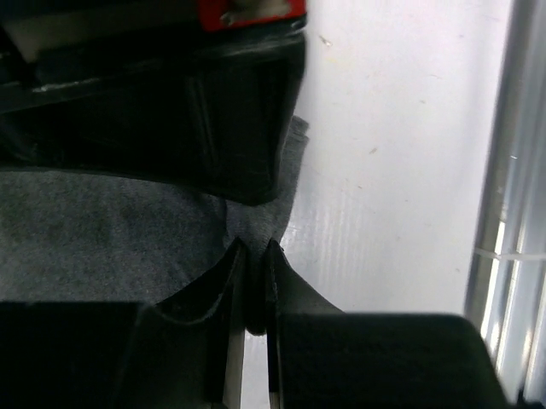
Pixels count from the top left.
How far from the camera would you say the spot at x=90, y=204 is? about 0.139 m
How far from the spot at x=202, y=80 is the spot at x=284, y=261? about 0.065 m
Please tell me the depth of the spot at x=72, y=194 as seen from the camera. about 0.137 m
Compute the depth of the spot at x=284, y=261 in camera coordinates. about 0.115 m
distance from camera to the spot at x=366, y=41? about 0.164 m
